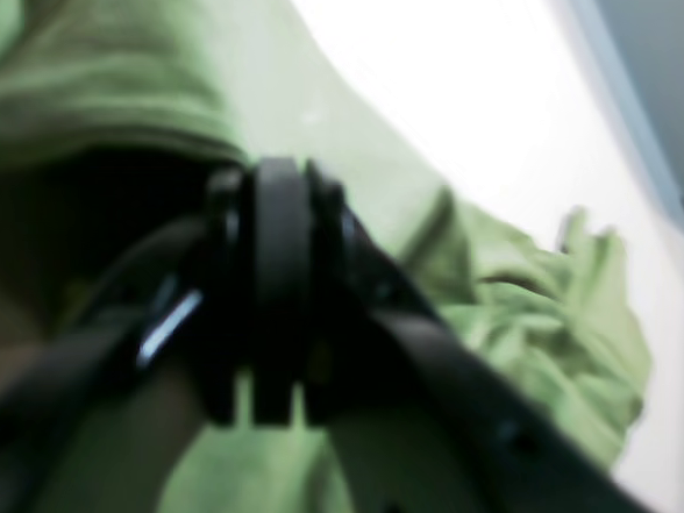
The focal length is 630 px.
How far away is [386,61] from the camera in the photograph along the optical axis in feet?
1.246

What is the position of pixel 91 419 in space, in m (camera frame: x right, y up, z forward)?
(-0.026, -0.017, 0.063)

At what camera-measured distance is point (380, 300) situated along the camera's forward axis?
0.086 meters

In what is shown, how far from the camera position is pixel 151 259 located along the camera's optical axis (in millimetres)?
90

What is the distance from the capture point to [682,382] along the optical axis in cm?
69.0

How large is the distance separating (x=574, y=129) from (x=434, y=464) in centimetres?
57.2

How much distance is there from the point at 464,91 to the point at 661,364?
0.368 meters

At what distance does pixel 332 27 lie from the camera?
0.346 m

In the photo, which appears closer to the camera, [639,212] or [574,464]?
[574,464]

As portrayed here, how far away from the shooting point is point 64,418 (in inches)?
2.41

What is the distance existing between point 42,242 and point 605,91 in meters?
0.628

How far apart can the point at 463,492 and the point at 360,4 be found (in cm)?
35.4

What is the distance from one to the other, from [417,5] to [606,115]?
328mm

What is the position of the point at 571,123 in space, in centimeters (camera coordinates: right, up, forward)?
(20.1, 11.8, 58.8)

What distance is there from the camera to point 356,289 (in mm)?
88

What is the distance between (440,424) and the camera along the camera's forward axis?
0.223ft

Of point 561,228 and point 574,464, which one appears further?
point 561,228

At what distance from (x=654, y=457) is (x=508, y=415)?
600mm

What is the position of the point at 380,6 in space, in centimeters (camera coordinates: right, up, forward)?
(2.3, 15.3, 38.8)

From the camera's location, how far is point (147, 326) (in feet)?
0.257
